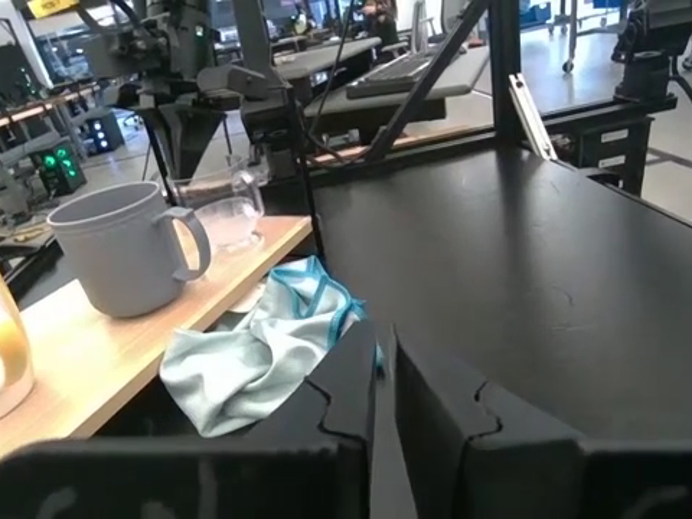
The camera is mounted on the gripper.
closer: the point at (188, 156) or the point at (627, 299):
the point at (627, 299)
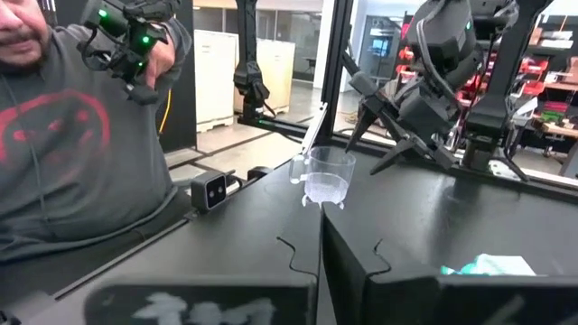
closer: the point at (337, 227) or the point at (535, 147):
the point at (337, 227)
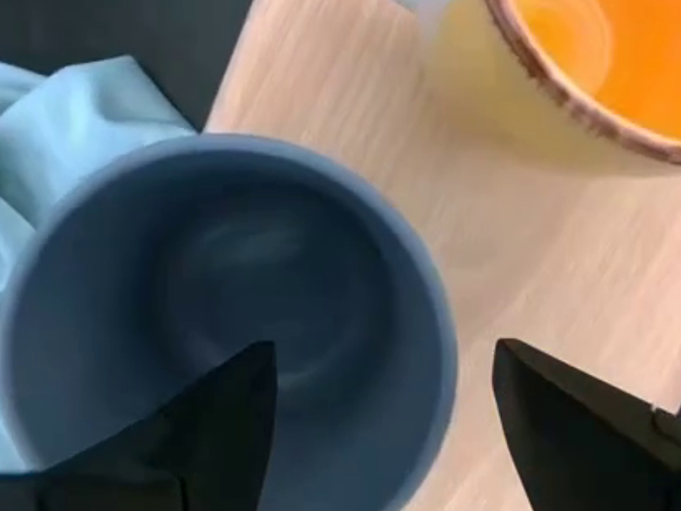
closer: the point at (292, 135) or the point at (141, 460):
the point at (141, 460)
